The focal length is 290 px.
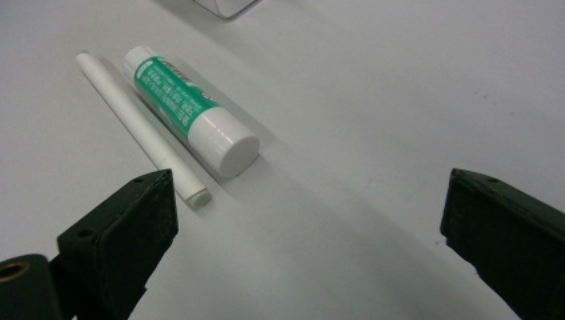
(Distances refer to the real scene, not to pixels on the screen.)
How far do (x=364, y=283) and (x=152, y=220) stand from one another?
0.295 feet

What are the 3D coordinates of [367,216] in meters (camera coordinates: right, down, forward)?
(0.040, 0.026, 0.134)

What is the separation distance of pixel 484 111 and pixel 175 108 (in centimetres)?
16.1

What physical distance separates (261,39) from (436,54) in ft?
0.36

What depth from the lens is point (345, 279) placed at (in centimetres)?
12.3

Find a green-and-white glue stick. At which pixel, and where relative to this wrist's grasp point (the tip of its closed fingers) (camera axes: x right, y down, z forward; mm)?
[189,111], offset (-54, -32, 29)

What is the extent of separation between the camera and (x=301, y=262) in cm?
12.8

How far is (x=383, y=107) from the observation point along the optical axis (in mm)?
160

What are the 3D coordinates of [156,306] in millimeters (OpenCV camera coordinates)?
(-54, 63, 125)

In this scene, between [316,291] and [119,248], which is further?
[316,291]

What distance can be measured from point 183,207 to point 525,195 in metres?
0.13

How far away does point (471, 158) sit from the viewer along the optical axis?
0.464ft

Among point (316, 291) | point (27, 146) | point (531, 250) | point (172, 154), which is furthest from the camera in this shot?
point (27, 146)

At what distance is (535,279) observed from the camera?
62 mm

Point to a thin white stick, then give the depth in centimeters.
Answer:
[140, 131], 16.1 centimeters

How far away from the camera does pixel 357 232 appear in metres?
0.13

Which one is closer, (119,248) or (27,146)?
(119,248)

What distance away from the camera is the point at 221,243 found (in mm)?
135

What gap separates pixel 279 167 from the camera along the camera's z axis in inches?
5.90
